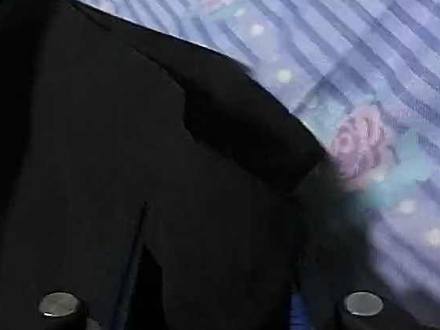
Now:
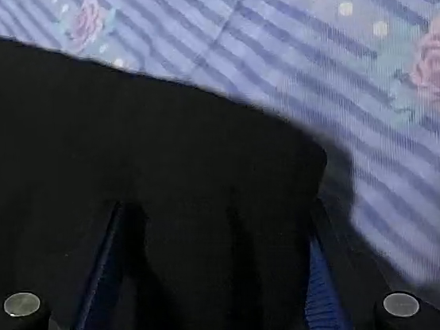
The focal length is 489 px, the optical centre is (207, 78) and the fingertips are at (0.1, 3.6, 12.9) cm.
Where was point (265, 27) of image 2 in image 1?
[435, 10]
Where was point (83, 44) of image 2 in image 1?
[216, 5]
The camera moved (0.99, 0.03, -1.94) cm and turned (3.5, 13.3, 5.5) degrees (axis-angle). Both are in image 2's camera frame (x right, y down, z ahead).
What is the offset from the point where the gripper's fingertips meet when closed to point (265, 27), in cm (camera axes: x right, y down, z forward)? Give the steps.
In image 1: (435, 10)
Lens distortion: too large to triangulate
Depth: about 12.7 cm
Right of the camera = (x - centre x) * depth / focal length = (265 - 207) * 12.7 / 489 = 1.5 cm
Down from the camera = (y - centre y) * depth / focal length = (27 - 78) * 12.7 / 489 = -1.3 cm
From the fingertips = (right, down, depth) - fingertips = (1.5, -1.3, 12.7) - (0.1, 3.6, 12.9) = (1.4, -4.9, -0.2) cm
If I closed now, would that point be between the fingertips? no
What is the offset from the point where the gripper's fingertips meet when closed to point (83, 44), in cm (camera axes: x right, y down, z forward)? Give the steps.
In image 1: (216, 5)
Lens distortion: too large to triangulate
Depth: about 17.0 cm
Right of the camera = (x - centre x) * depth / focal length = (83 - 207) * 17.0 / 489 = -4.3 cm
Down from the camera = (y - centre y) * depth / focal length = (44 - 78) * 17.0 / 489 = -1.2 cm
From the fingertips = (right, down, depth) - fingertips = (-4.3, -1.2, 17.0) - (0.1, 3.6, 12.9) = (-4.4, -4.8, 4.1) cm
If I closed now, would that point be between the fingertips? no
